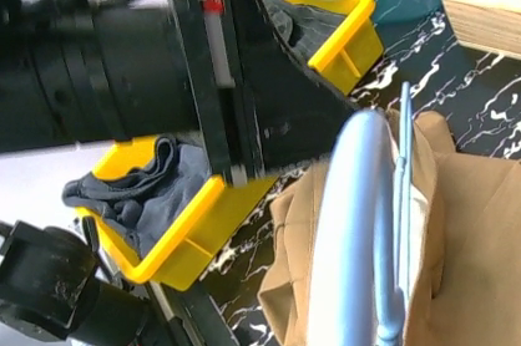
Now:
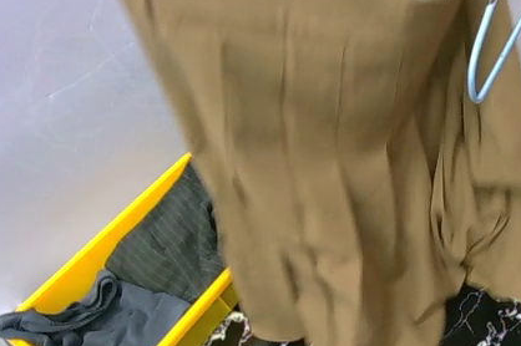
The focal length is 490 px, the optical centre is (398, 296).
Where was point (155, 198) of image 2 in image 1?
hidden
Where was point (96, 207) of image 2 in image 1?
hidden
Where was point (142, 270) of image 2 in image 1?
hidden
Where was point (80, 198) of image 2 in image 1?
hidden
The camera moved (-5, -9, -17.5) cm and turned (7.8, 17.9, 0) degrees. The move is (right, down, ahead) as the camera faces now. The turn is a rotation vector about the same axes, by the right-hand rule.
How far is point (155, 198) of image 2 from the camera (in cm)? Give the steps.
Match in image 1: hidden, so can't triangulate
Depth ≈ 73.1 cm
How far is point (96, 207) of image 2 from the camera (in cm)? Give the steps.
Match in image 1: hidden, so can't triangulate
Depth ≈ 74.2 cm
